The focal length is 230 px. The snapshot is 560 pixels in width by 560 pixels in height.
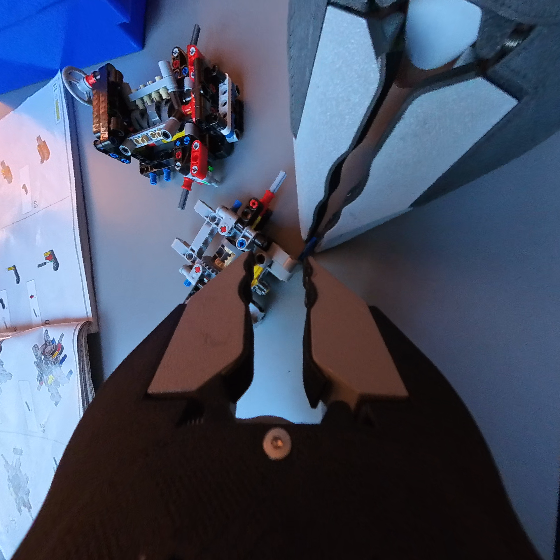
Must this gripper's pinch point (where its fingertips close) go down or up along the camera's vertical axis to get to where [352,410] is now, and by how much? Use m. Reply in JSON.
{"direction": "down", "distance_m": 0.051}

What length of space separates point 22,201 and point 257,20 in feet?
1.01

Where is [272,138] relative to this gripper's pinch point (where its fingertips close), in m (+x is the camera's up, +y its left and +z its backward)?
(0.086, 0.005, -0.015)

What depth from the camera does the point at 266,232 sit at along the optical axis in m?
0.17

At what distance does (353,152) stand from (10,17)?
0.29m

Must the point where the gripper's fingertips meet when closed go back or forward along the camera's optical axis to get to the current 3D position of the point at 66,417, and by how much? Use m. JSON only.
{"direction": "forward", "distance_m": 0.073}

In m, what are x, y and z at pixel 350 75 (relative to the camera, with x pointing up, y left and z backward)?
(0.070, -0.024, -0.080)

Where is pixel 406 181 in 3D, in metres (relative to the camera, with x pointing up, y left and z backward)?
(0.039, -0.050, -0.093)

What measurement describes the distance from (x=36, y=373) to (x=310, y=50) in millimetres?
341

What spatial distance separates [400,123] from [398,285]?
0.283ft

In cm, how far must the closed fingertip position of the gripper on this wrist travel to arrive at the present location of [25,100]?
37.6

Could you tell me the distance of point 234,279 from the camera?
10.8 centimetres

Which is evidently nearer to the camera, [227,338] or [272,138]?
[227,338]

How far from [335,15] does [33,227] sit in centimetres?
34.3

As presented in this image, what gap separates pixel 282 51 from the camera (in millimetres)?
165

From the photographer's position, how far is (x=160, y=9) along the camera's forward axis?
20.4 cm

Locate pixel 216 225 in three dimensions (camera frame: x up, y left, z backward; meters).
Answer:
(0.038, 0.043, -0.161)

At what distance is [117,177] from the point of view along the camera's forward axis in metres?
0.22

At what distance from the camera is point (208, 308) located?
3.62 inches

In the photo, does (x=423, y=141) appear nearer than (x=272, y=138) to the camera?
Yes

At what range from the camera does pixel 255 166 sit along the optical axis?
0.17 m

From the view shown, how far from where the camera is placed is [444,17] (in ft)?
0.24

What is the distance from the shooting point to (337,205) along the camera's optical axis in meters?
0.15

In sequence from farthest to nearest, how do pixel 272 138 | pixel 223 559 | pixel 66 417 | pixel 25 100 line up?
pixel 25 100 > pixel 66 417 > pixel 272 138 > pixel 223 559

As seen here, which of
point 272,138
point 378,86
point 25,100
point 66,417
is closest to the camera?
point 378,86

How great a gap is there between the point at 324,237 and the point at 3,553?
511 mm
